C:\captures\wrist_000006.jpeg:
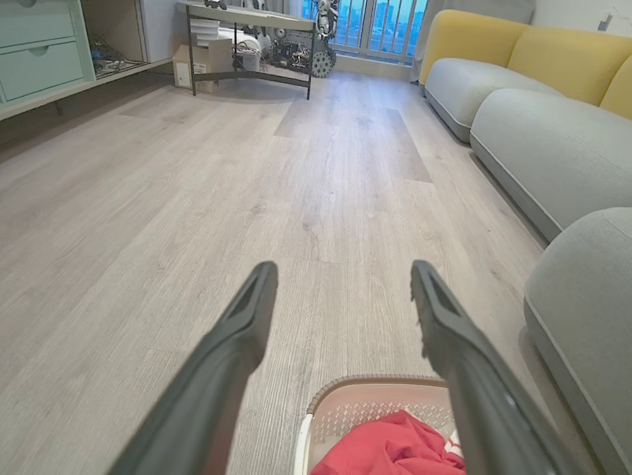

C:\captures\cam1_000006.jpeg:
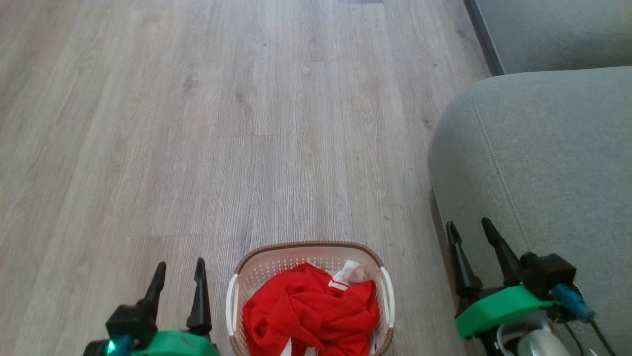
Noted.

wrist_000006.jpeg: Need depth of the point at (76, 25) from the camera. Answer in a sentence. Looking through the camera, the point at (76, 25) is about 1.301 m away.
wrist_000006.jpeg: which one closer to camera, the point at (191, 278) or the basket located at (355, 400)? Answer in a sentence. From the camera's viewpoint, the closer of the point at (191, 278) and the basket located at (355, 400) is the basket located at (355, 400).
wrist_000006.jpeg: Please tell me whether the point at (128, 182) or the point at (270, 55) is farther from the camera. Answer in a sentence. When the point at (128, 182) and the point at (270, 55) are compared by camera distance, the farther is the point at (270, 55).
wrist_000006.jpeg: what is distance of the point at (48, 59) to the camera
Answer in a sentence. In camera coordinates, the point at (48, 59) has a depth of 1.225 m.
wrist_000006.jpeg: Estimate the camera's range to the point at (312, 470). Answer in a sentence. In camera coordinates, the point at (312, 470) has a depth of 0.419 m.
